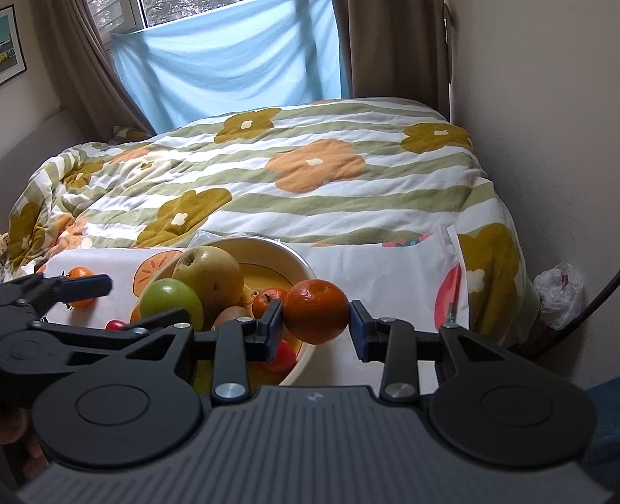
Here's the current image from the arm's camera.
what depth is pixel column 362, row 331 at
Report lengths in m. Approx. 0.104 metres
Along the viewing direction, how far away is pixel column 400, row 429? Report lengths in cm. Approx. 4.5 centimetres
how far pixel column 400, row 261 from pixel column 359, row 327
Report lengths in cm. Approx. 20.5 centimetres
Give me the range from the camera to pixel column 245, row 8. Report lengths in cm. Approx. 108.3 centimetres
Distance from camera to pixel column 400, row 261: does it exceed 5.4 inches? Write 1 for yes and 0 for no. 1
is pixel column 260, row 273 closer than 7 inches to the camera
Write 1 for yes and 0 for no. 0
